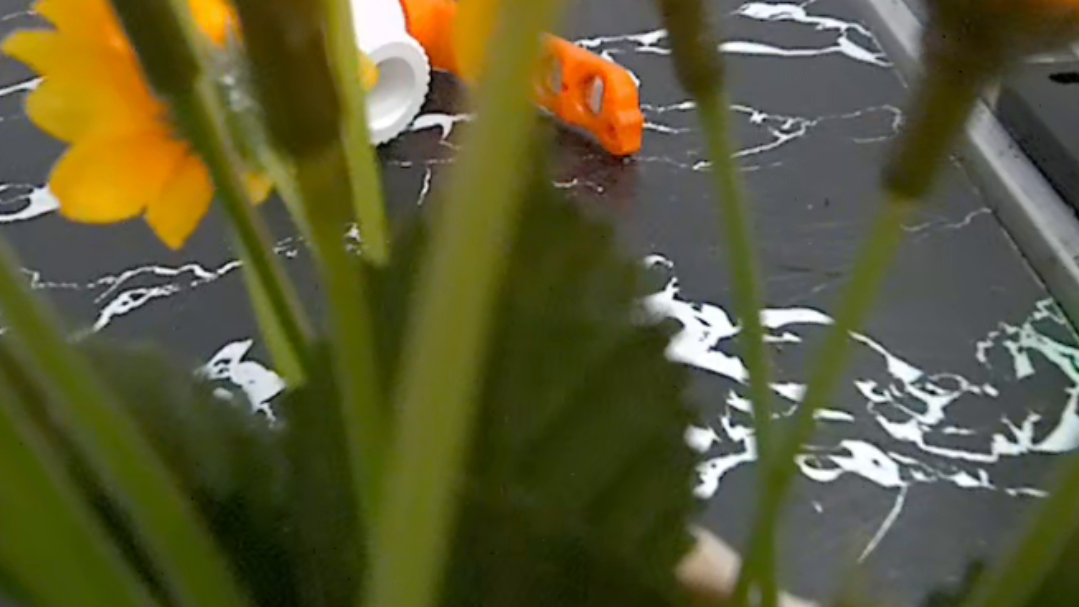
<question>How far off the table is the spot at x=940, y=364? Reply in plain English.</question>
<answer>It's 0 mm up.</answer>
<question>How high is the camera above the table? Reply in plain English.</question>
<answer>It's 147 mm up.</answer>
